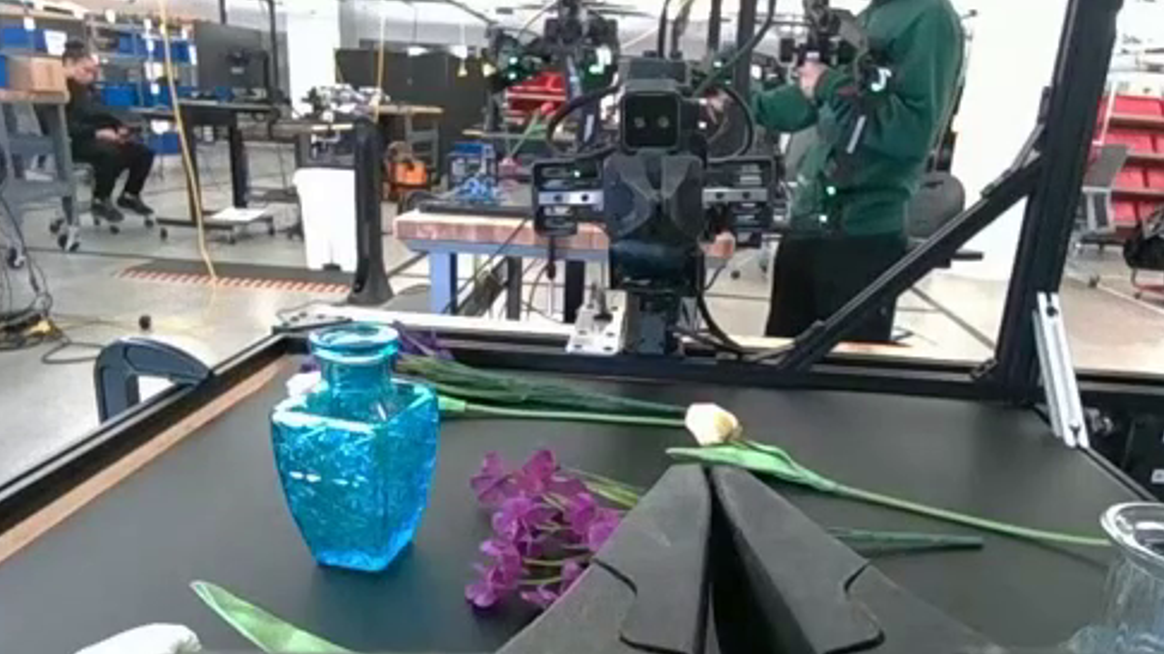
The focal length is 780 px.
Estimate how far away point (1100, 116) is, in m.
0.691
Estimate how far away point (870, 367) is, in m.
0.817
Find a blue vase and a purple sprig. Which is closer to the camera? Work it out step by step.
Blue vase: pixel (358, 427), depth ≈ 38.5 cm
Purple sprig: pixel (554, 523), depth ≈ 44.2 cm
Depths: 38.5 < 44.2
Answer: blue vase
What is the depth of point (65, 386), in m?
2.946
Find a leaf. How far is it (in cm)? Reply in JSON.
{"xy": [267, 631], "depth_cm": 33.6}
